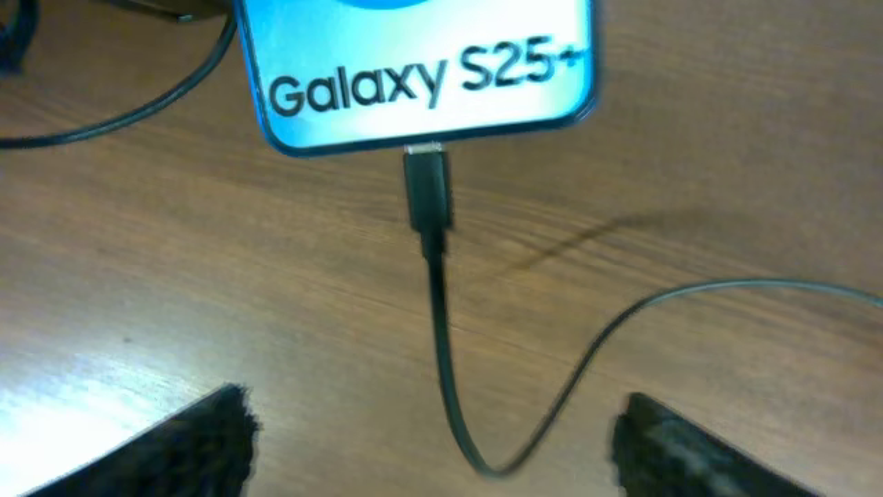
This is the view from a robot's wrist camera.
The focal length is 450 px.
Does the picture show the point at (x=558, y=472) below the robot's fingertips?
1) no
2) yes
2)

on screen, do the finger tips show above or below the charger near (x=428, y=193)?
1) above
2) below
2)

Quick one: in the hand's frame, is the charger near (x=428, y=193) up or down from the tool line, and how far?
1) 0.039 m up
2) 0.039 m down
1)

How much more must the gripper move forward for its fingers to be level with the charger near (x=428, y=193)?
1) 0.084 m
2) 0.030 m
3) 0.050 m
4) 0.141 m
2)

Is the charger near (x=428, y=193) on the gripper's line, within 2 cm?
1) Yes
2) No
2)

